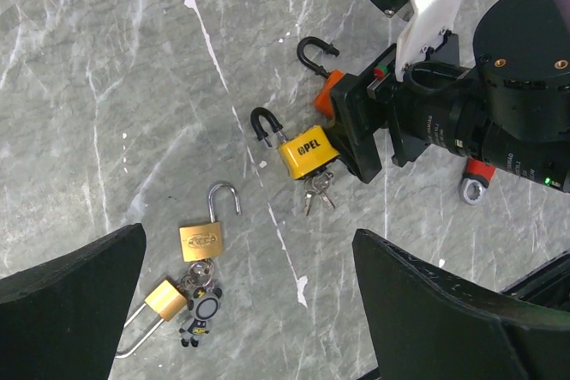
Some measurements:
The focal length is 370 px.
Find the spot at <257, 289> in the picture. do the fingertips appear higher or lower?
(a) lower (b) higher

(b)

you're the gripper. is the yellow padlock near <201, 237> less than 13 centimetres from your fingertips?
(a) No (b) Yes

(a)

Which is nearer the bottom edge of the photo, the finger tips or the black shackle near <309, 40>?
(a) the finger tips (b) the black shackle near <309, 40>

(a)

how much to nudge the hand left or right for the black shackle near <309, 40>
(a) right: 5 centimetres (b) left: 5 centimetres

(a)

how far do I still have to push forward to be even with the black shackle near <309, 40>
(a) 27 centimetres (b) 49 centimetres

(a)

